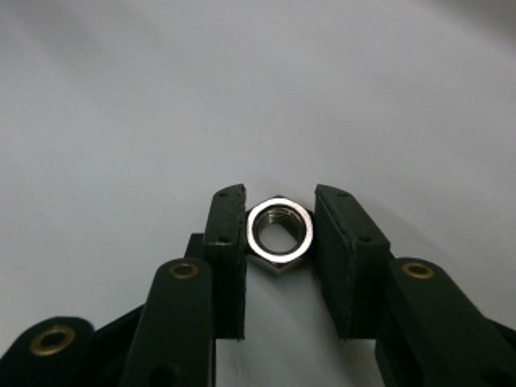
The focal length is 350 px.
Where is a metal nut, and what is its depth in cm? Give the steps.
Location: (278, 212)
Opposite edges: (262, 265), (293, 201)
Apparent span = sqrt((293 - 262)**2 + (265 - 201)**2) = 71 px
True span ~ 1.8 cm
Depth = focal length * true span / apparent span = 350 * 1.8 / 71 = 8.9 cm
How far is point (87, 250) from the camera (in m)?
0.117
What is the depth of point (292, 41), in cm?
15.0
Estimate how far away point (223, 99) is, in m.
0.139
